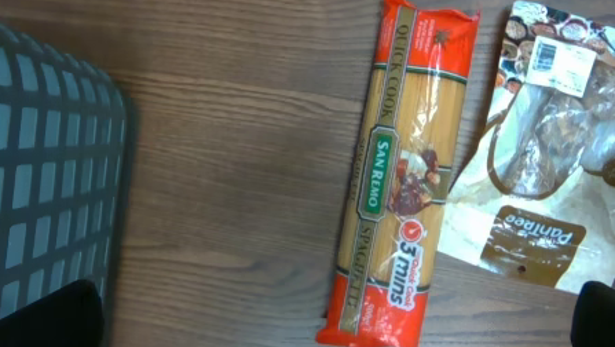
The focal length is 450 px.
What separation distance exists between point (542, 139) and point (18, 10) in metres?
0.51

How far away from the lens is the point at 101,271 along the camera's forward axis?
1.309ft

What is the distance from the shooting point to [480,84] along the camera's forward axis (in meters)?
0.39

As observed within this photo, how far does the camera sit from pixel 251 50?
0.42 metres

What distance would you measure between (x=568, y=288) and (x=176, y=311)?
1.182 feet

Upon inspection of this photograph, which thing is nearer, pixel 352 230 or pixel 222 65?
pixel 352 230

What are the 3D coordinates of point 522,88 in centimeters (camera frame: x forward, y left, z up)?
(35.4, -17.6, 6.9)

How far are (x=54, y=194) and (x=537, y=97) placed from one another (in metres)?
0.37

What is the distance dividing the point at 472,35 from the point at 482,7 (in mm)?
44

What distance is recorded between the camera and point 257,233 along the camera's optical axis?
1.405ft

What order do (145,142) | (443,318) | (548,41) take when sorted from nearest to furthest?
(548,41) < (443,318) < (145,142)

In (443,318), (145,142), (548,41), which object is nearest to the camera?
(548,41)

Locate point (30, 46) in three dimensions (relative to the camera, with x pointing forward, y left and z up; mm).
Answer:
(279, 171, 79)

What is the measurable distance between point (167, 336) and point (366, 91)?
12.00 inches

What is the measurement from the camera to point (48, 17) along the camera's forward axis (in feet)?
1.46

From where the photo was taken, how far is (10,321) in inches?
2.97

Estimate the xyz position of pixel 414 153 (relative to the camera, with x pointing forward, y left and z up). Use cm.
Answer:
(36.3, -8.8, 1.7)

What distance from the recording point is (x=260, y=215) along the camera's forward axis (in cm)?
42.7

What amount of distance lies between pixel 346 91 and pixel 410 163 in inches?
3.66

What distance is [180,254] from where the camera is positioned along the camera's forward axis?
44.2cm

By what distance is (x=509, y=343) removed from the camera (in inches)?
15.75

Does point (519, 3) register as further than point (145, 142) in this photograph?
No

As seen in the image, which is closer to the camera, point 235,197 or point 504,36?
point 504,36
